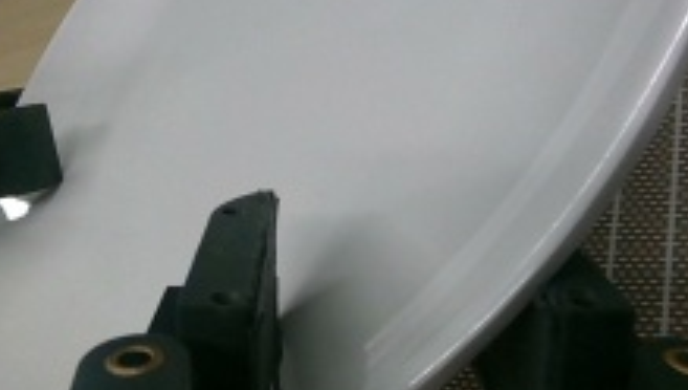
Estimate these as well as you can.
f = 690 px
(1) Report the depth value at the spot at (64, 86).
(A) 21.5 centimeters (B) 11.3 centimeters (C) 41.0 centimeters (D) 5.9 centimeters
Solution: A
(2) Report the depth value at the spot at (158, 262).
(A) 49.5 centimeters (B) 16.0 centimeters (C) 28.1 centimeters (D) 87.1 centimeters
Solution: B
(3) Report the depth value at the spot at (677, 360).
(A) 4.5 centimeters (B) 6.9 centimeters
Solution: B
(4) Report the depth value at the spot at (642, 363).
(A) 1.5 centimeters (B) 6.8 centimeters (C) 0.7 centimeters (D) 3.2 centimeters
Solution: B
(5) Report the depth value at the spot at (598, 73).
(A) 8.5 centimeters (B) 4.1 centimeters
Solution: A
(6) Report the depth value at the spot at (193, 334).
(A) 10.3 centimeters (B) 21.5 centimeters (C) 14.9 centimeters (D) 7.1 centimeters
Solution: D
